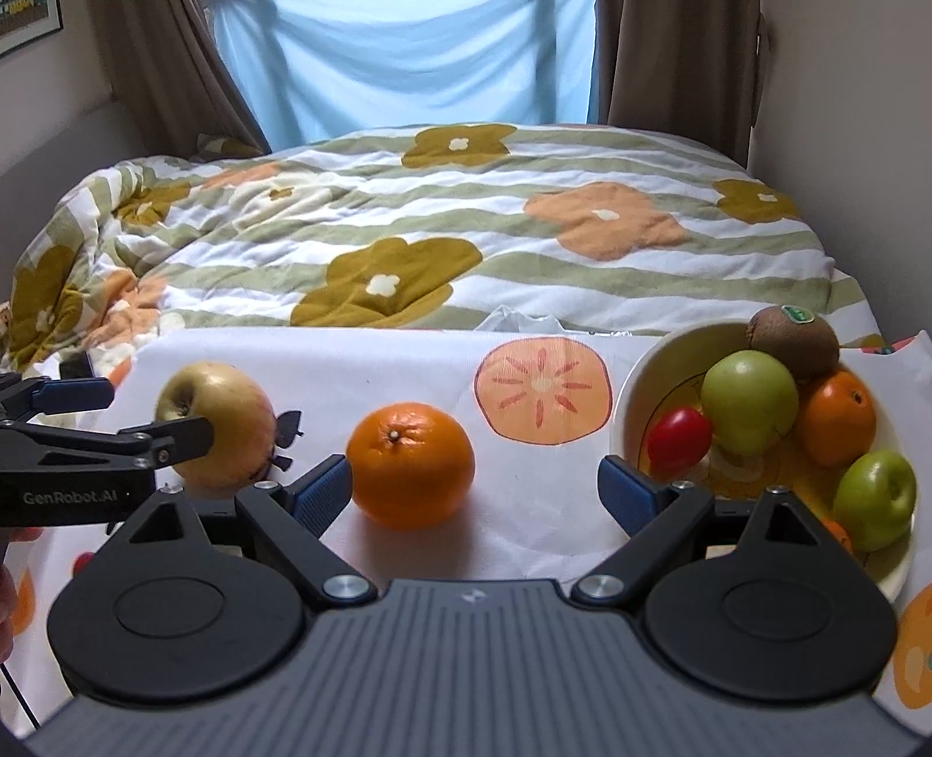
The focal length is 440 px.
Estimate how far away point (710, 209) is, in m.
0.745
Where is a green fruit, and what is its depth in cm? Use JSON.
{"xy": [749, 395], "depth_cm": 18.2}
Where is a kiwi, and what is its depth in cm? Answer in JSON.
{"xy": [791, 335], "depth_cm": 18.9}
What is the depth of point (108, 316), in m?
0.667
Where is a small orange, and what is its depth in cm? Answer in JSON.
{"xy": [412, 461], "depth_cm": 17.7}
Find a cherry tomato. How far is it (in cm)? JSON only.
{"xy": [681, 437], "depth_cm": 19.2}
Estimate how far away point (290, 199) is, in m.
0.862
